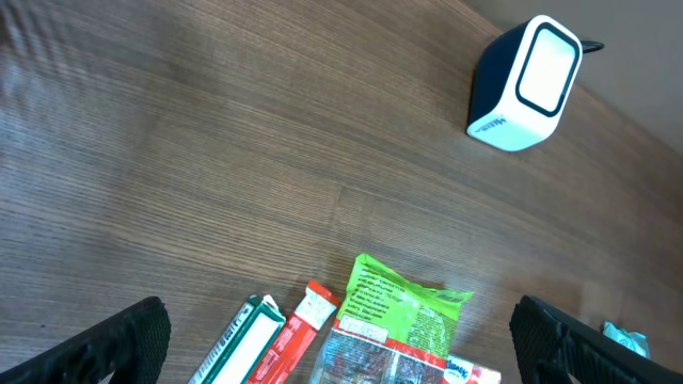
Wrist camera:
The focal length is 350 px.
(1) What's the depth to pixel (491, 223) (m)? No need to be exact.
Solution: The camera is 0.41 m from pixel (491, 223).
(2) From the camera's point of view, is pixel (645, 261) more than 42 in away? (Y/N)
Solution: N
